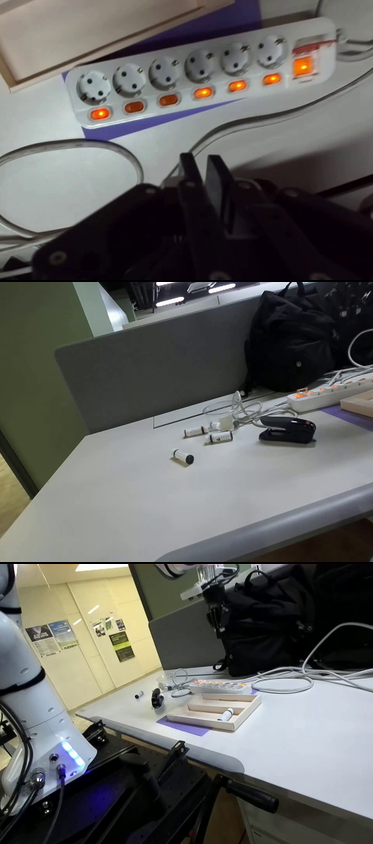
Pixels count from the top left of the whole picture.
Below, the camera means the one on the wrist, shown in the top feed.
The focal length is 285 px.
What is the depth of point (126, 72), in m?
0.340
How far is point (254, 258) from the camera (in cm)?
8.7
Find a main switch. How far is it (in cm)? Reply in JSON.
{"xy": [303, 67], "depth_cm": 33.7}
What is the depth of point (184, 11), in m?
0.343
